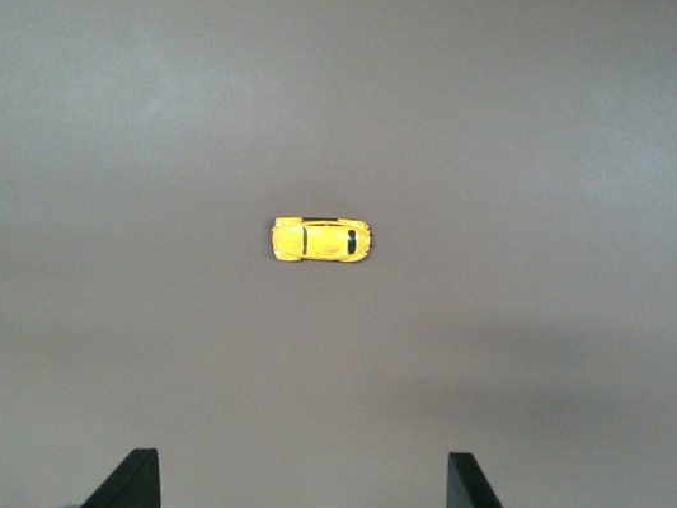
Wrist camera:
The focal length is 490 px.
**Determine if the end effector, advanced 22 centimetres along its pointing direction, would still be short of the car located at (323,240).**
yes

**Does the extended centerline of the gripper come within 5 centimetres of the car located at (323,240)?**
no

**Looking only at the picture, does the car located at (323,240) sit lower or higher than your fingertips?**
higher

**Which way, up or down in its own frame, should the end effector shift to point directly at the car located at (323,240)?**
up

